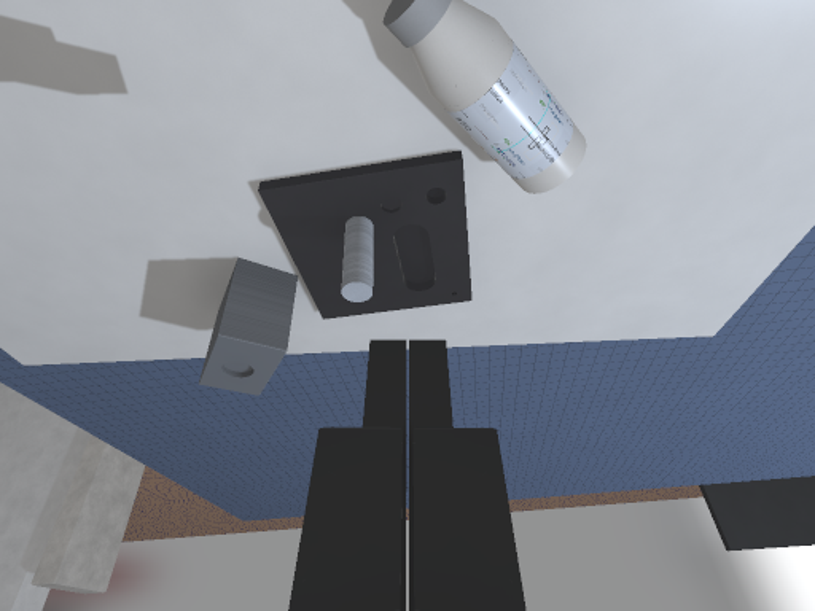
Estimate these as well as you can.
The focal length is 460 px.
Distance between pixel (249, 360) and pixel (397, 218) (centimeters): 14.6
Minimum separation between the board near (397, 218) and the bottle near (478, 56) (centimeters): 1.9
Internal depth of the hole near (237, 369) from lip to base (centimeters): 0.5
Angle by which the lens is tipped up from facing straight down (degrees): 52
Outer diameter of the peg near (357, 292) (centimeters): 1.9
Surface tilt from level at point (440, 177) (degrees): 0
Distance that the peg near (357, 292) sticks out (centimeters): 5.9
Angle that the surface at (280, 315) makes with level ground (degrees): 90
